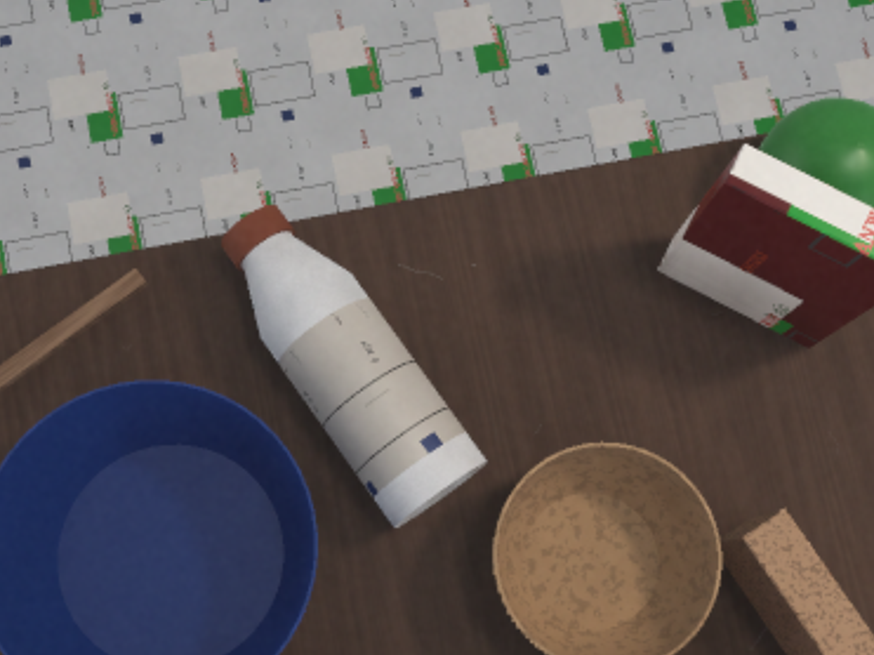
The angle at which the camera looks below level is 76°.
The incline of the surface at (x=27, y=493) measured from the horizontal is 73°.
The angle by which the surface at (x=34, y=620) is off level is 70°.
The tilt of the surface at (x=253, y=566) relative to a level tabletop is 0°.
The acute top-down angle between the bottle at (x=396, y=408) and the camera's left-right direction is 54°.
